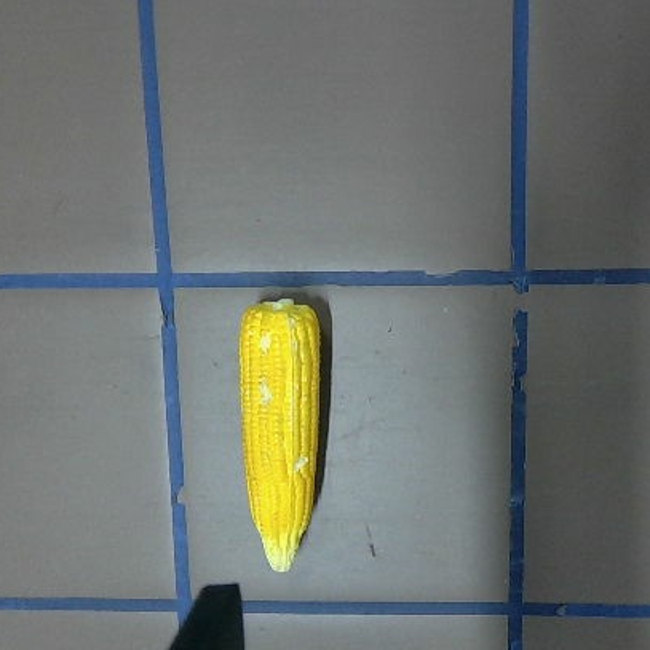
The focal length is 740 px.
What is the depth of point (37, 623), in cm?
55.4
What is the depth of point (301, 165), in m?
0.493
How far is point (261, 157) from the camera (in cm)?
49.3
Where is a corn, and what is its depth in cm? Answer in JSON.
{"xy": [278, 350], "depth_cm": 46.7}
